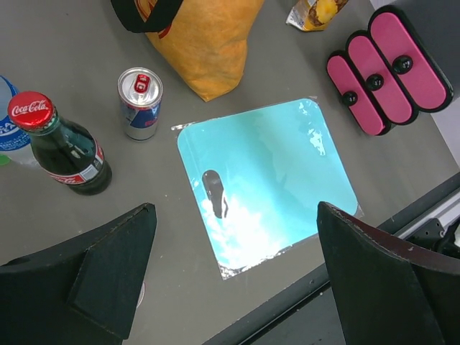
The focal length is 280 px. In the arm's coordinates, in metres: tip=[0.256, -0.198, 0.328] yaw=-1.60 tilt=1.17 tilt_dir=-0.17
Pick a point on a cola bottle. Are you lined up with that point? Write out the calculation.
Cola bottle: at (66, 150)
Spot straight below the gripper: (174, 237)
Error right in the picture ≈ -0.119 m
Error up in the picture ≈ 0.066 m
Picture right, in the arm's axes = (cos(yaw), sin(yaw)) = (cos(-1.60), sin(-1.60)) = (-0.029, -1.000)
Picture up, in the arm's axes = (-sin(yaw), cos(yaw)) = (1.000, -0.029)
Move = error right · picture right + error up · picture up = -0.119 · (-0.029, -1.000) + 0.066 · (1.000, -0.029) = (0.069, 0.117) m
Goal = tip + move = (0.256, -0.198) + (0.069, 0.117) = (0.325, -0.081) m
Length of the move = √(0.069² + 0.117²) = 0.136 m
Lined up (within 0.02 m)? 0.136 ≥ 0.02, so no
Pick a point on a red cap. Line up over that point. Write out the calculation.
Red cap: at (31, 111)
Spot straight below the gripper: (174, 237)
Error right in the picture ≈ -0.126 m
Error up in the picture ≈ 0.070 m
Picture right, in the arm's axes = (cos(yaw), sin(yaw)) = (cos(-1.60), sin(-1.60)) = (-0.029, -1.000)
Picture up, in the arm's axes = (-sin(yaw), cos(yaw)) = (1.000, -0.029)
Move = error right · picture right + error up · picture up = -0.126 · (-0.029, -1.000) + 0.070 · (1.000, -0.029) = (0.074, 0.124) m
Goal = tip + move = (0.256, -0.198) + (0.074, 0.124) = (0.330, -0.074) m
Length of the move = √(0.074² + 0.124²) = 0.144 m
Lined up to begin with (within 0.02 m)? 0.144 ≥ 0.02, so no
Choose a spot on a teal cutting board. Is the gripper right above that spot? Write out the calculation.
Teal cutting board: at (262, 165)
Spot straight below the gripper: (174, 237)
Error right in the picture ≈ 0.149 m
Error up in the picture ≈ 0.129 m
Picture right, in the arm's axes = (cos(yaw), sin(yaw)) = (cos(-1.60), sin(-1.60)) = (-0.029, -1.000)
Picture up, in the arm's axes = (-sin(yaw), cos(yaw)) = (1.000, -0.029)
Move = error right · picture right + error up · picture up = 0.149 · (-0.029, -1.000) + 0.129 · (1.000, -0.029) = (0.125, -0.153) m
Goal = tip + move = (0.256, -0.198) + (0.125, -0.153) = (0.381, -0.351) m
Length of the move = √(0.125² + (-0.153)²) = 0.198 m
Lined up (within 0.02 m)? 0.198 ≥ 0.02, so no
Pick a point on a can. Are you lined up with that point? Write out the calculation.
Can: at (139, 85)
Spot straight below the gripper: (174, 237)
Error right in the picture ≈ -0.065 m
Error up in the picture ≈ 0.168 m
Picture right, in the arm's axes = (cos(yaw), sin(yaw)) = (cos(-1.60), sin(-1.60)) = (-0.029, -1.000)
Picture up, in the arm's axes = (-sin(yaw), cos(yaw)) = (1.000, -0.029)
Move = error right · picture right + error up · picture up = -0.065 · (-0.029, -1.000) + 0.168 · (1.000, -0.029) = (0.170, 0.060) m
Goal = tip + move = (0.256, -0.198) + (0.170, 0.060) = (0.426, -0.138) m
Length of the move = √(0.170² + 0.060²) = 0.180 m
Lined up (within 0.02 m)? 0.180 ≥ 0.02, so no
